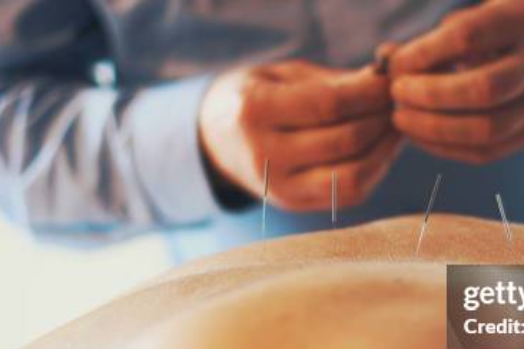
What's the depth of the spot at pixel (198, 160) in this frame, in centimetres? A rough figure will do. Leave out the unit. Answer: 83
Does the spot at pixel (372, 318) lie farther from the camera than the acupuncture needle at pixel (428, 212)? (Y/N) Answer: N
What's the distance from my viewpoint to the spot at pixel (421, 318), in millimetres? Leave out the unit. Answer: 680
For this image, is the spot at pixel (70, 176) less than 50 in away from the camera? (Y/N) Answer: Y
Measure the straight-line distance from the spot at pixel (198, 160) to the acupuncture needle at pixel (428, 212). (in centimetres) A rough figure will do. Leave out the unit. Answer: 13
